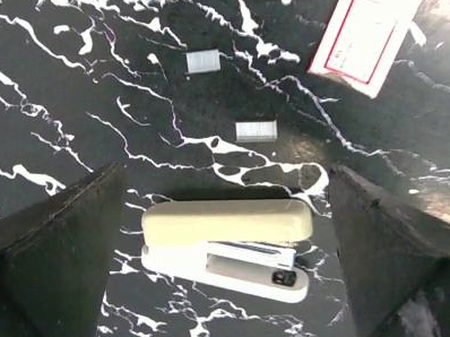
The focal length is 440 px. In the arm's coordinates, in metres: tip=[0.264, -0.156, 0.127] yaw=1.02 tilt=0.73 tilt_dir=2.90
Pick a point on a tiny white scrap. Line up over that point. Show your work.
Tiny white scrap: at (201, 61)
Going straight down, the gripper lands at: (279, 115)
Offset right in the picture ≈ -0.049 m
Offset up in the picture ≈ 0.031 m
Picture right, in the arm's axes = (cos(yaw), sin(yaw)) = (cos(1.02), sin(1.02)) = (0.523, 0.852)
Picture up, in the arm's axes = (-sin(yaw), cos(yaw)) = (-0.852, 0.523)
Move = offset right · picture right + offset up · picture up = -0.049 · (0.523, 0.852) + 0.031 · (-0.852, 0.523) = (-0.052, -0.026) m
New position = tip + move = (0.264, -0.156) + (-0.052, -0.026) = (0.212, -0.182) m
Length of the move = √((-0.052)² + (-0.026)²) = 0.058 m
Lined up before the move (within 0.02 m)? 0.058 ≥ 0.02, so no
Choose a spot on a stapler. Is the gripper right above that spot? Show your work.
Stapler: at (224, 243)
Going straight down, the gripper lands at: (279, 115)
Offset right in the picture ≈ -0.025 m
Offset up in the picture ≈ -0.075 m
Picture right, in the arm's axes = (cos(yaw), sin(yaw)) = (cos(1.02), sin(1.02)) = (0.523, 0.852)
Picture up, in the arm's axes = (-sin(yaw), cos(yaw)) = (-0.852, 0.523)
Move = offset right · picture right + offset up · picture up = -0.025 · (0.523, 0.852) + (-0.075) · (-0.852, 0.523) = (0.051, -0.061) m
New position = tip + move = (0.264, -0.156) + (0.051, -0.061) = (0.315, -0.217) m
Length of the move = √(0.051² + (-0.061)²) = 0.080 m
Lined up (within 0.02 m)? 0.080 ≥ 0.02, so no
